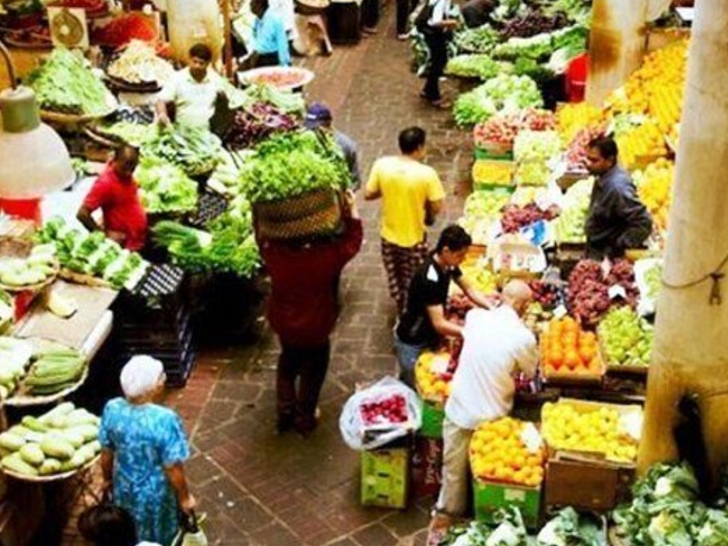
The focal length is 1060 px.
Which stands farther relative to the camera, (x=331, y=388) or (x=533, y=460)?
(x=331, y=388)

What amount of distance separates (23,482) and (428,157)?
7731 millimetres

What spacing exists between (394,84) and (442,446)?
9.41 m

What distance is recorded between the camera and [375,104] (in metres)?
15.2

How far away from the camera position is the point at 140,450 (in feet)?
20.3

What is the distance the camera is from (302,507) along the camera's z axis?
7.58 meters

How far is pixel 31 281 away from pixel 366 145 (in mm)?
6568

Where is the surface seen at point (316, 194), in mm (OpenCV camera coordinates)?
(-337, -554, 7491)

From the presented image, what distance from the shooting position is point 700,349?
632cm

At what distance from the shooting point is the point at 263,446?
27.0ft

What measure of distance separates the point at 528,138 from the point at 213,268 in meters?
4.23

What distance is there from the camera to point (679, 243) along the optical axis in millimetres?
6138

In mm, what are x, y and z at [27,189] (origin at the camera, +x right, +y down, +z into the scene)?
(-1653, -411, 5159)

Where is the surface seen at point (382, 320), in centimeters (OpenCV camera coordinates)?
(17, 44, 983)

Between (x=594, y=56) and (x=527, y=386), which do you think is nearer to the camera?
(x=527, y=386)

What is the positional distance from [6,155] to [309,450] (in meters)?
3.90

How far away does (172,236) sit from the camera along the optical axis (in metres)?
9.22

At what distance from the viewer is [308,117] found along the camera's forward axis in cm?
1054

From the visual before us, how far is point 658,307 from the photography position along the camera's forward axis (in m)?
6.45

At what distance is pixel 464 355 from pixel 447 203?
542cm

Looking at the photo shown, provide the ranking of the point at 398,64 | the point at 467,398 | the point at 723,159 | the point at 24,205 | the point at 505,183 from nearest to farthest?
1. the point at 723,159
2. the point at 467,398
3. the point at 24,205
4. the point at 505,183
5. the point at 398,64

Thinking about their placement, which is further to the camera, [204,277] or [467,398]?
[204,277]

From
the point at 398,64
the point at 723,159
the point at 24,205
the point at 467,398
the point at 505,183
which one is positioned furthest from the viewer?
the point at 398,64
